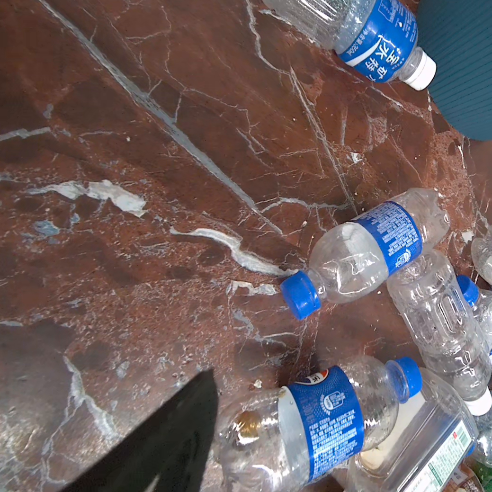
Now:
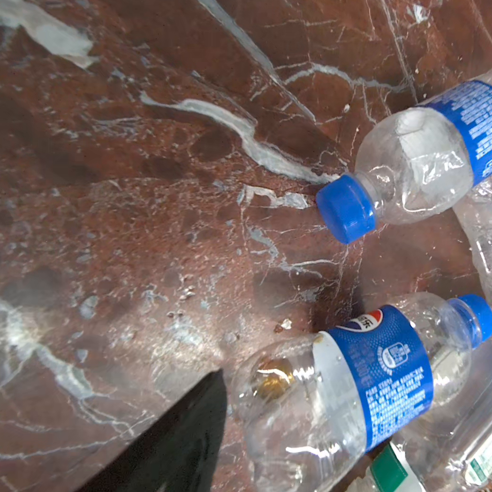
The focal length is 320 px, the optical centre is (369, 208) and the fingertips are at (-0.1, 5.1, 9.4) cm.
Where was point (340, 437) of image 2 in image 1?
[290, 464]
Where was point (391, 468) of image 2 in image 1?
out of view
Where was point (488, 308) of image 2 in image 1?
[417, 367]
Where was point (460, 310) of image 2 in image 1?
[394, 370]
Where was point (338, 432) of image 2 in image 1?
[288, 457]
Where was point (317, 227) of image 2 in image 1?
[282, 308]
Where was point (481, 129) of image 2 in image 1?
[391, 235]
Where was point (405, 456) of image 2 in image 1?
out of view
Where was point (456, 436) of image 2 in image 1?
[391, 475]
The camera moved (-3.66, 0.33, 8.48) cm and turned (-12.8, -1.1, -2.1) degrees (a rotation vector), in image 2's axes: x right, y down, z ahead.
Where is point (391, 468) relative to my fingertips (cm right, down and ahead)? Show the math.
Match in image 1: out of view, so can't triangulate
Depth: about 19.9 cm
Right of the camera: about 1.4 cm
Down from the camera: about 15.2 cm
Offset = (right, down, depth) - fingertips = (1.4, 15.2, 19.9) - (-0.1, 5.1, 9.4) = (1.5, 10.1, 10.5) cm
Is that point where the fingertips would close? no
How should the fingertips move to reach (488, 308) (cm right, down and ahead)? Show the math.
Match in image 1: (417, 367)
Lens distortion: small
With the camera's turn undone = (417, 367) rotated by (12.8, 1.1, 2.1) degrees = (415, 287)
Shift in x = 415 - 488 = -73 px
Pixels from centre = 415 - 369 = 46 px
Depth = (focal length * move right - pixels from centre * move ahead) / shift = (320 * (-3.66) - 46 * 8.48) / (-73) = (-1171.2 - 390.08) / (-73) = -1561.28 / (-73) = 21.4 cm
Right of the camera: about 8.0 cm
Down from the camera: about 6.2 cm
Offset = (right, down, depth) - fingertips = (8.0, 6.2, 21.4) - (-0.1, 5.1, 9.4) = (8.1, 1.1, 12.0) cm
Is that point where the fingertips would close? no
